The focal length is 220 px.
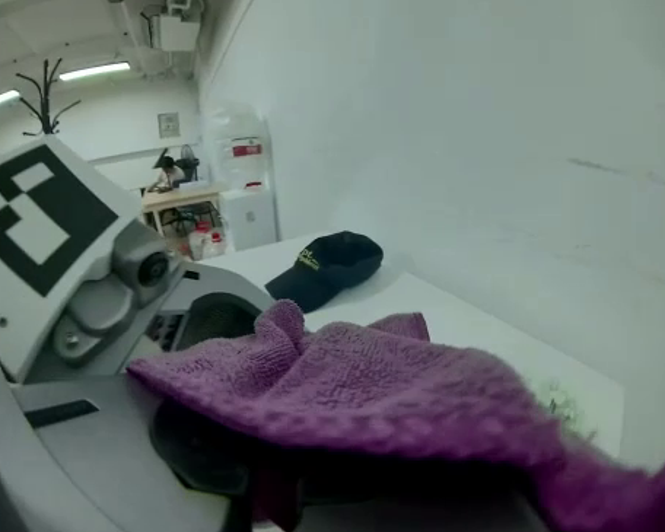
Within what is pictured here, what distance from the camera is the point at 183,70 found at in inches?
105.87

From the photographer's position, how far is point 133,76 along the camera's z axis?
87.40 inches

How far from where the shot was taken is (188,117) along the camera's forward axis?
3.381 m

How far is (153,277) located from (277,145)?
113.7cm

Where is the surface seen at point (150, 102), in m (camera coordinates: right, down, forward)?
(-3.589, -3.151, 2.754)

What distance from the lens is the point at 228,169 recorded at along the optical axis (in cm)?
108.0

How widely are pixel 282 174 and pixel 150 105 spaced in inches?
180.36

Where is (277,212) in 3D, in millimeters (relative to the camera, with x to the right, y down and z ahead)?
(-316, -310, 1226)

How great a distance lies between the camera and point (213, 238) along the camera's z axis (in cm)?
149.9

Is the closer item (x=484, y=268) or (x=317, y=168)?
(x=484, y=268)

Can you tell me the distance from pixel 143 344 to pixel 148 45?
4046 mm

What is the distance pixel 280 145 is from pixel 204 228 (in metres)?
1.072

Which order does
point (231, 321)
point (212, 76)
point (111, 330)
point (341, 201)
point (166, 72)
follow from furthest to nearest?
1. point (166, 72)
2. point (212, 76)
3. point (341, 201)
4. point (231, 321)
5. point (111, 330)

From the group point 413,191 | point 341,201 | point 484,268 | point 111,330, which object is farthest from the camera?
point 341,201

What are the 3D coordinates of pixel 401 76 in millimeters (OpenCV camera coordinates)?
(182, -442, 406)

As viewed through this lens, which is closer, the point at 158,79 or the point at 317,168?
the point at 317,168

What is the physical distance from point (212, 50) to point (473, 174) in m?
3.310

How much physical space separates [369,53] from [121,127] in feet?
16.914

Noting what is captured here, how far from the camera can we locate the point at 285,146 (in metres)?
0.955

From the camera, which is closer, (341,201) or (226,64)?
(341,201)

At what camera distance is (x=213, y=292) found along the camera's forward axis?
0.123m

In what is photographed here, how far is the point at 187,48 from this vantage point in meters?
1.757

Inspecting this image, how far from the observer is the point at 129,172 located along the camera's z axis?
310.8 cm
